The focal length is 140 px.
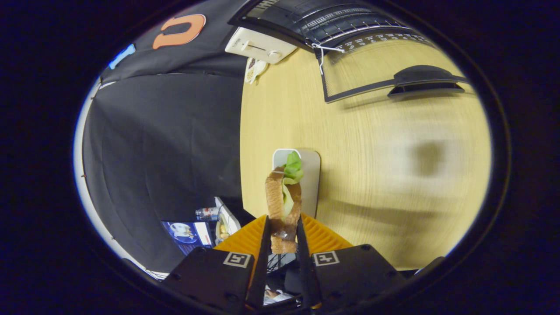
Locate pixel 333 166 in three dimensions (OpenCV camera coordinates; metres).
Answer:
(0.073, 0.012, 0.202)

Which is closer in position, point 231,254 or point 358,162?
point 231,254

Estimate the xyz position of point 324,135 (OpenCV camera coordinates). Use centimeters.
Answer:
(6.4, -4.3, 21.7)

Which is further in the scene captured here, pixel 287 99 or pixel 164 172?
pixel 164 172

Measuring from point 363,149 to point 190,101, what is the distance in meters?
0.887

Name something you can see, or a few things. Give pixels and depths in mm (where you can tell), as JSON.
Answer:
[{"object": "wooden table", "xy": [372, 175], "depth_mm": 154}, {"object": "handle", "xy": [426, 78]}]

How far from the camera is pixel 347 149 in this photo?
185 millimetres

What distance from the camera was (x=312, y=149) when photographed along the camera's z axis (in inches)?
9.28

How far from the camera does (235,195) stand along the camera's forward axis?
97.3 cm

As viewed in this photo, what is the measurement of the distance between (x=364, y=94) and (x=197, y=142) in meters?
0.873

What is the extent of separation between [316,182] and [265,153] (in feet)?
0.577

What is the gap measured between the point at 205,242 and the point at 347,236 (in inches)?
35.80

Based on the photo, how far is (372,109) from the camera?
151mm

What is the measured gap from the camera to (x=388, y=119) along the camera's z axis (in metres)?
0.134

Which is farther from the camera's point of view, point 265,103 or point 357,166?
point 265,103

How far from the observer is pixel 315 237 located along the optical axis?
0.296 ft

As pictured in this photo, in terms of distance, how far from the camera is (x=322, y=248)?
7.4 centimetres

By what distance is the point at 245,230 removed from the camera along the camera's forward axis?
4.05 inches
